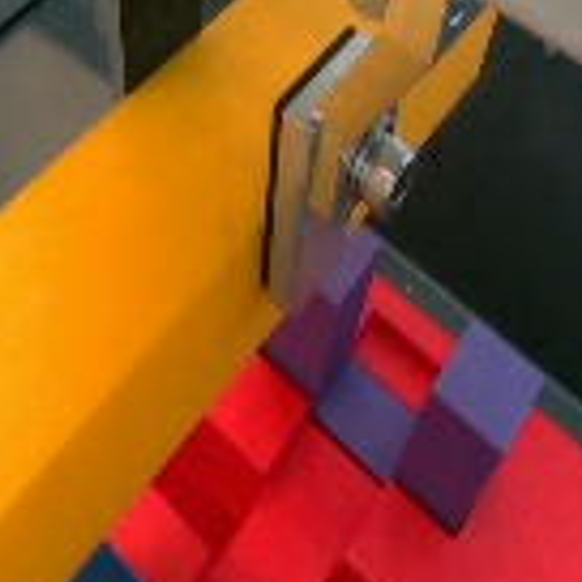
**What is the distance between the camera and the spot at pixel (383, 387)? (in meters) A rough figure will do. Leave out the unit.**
0.32

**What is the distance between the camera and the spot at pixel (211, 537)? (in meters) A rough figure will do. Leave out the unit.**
0.31

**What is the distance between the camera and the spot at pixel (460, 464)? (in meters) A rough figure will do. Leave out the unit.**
0.26

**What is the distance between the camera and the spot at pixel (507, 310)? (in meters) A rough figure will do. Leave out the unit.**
0.38

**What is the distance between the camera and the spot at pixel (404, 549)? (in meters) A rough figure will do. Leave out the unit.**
0.27

